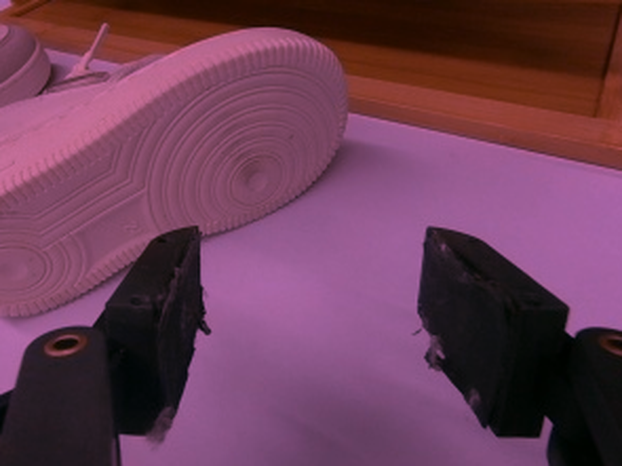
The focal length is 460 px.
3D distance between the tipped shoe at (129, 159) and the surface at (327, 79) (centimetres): 7.8
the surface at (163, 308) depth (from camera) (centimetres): 7.1
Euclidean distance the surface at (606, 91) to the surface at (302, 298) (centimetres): 17.5
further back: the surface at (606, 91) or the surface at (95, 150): surface at (606, 91)
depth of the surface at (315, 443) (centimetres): 13.4
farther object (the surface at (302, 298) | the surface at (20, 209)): surface at (302, 298)
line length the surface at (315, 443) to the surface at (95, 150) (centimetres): 11.1
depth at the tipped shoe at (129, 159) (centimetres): 14.6
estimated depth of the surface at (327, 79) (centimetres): 17.3
